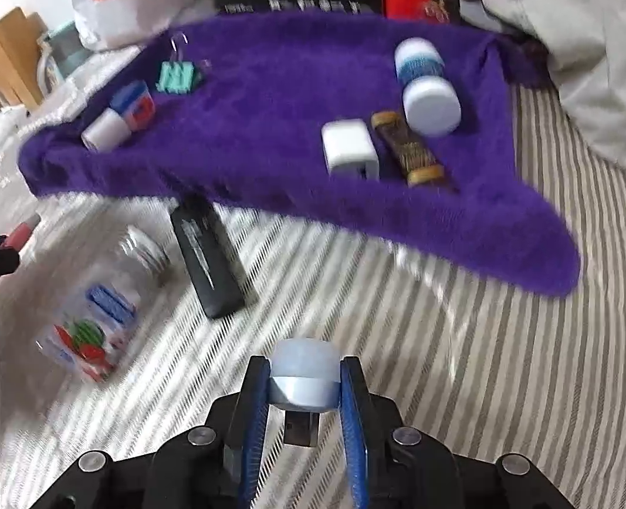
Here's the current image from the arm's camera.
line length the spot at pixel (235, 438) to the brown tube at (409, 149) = 17.8 cm
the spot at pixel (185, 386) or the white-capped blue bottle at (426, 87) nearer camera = the spot at pixel (185, 386)
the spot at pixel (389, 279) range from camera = 17.3 cm
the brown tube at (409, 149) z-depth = 19.9 cm
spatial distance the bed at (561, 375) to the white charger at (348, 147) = 15.7 cm
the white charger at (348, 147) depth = 18.1 cm
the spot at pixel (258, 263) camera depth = 18.6 cm
